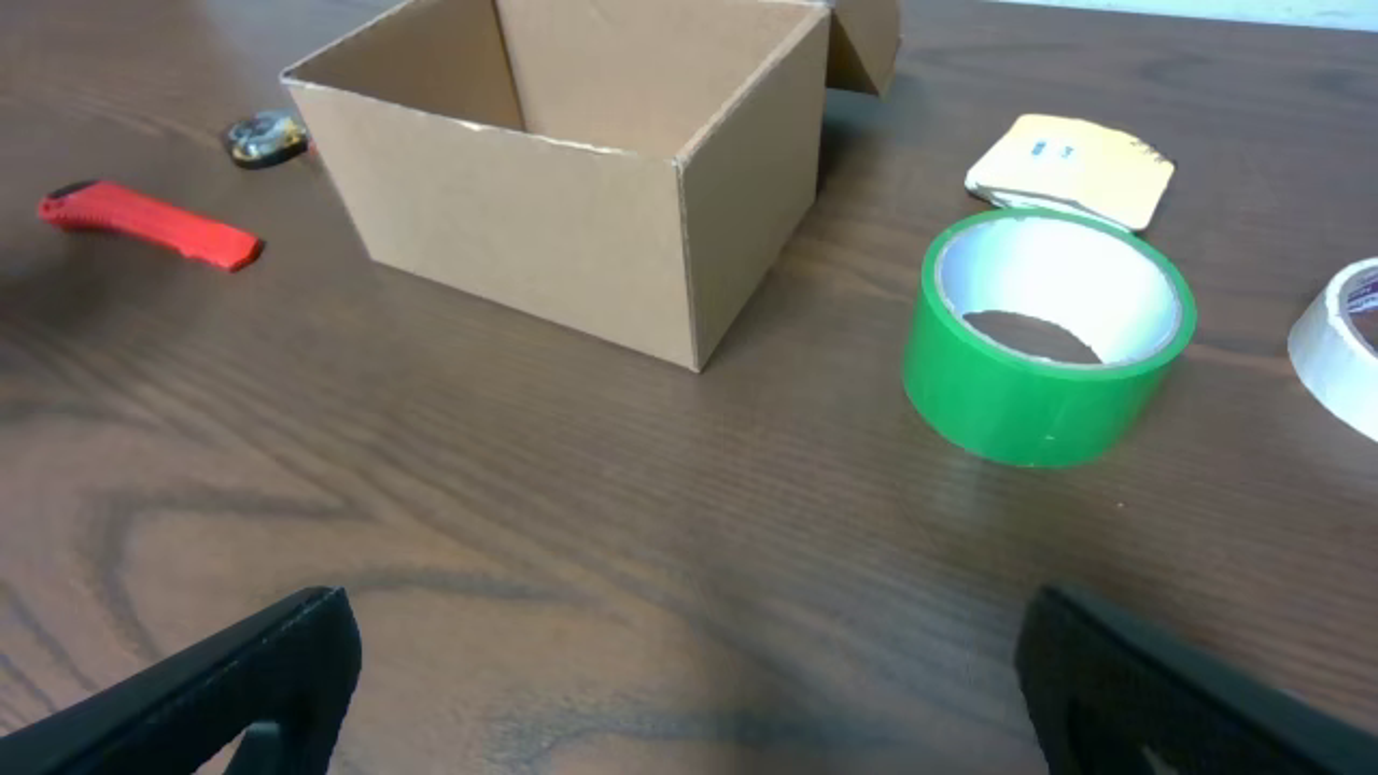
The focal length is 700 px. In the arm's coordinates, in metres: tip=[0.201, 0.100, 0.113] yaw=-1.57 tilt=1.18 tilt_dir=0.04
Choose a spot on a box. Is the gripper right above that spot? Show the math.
Box: at (476, 151)
Where the gripper would land: below the image
Gap right in the image: about -0.077 m
Gap up in the image: about 0.188 m
Image right, in the arm's axes = (cos(yaw), sin(yaw)) = (cos(-1.57), sin(-1.57)) = (0.001, -1.000)
Image up, in the arm's axes = (-sin(yaw), cos(yaw)) = (1.000, 0.001)
Move = gap right * image right + gap up * image up = -0.077 * (0.001, -1.000) + 0.188 * (1.000, 0.001) = (0.188, 0.077) m
Target = tip + move = (0.201, 0.100) + (0.188, 0.077) = (0.389, 0.177) m
Length of the move = sqrt(0.188^2 + 0.077^2) = 0.203 m
Lined up (within 0.02 m)? 0.203 >= 0.02, so no
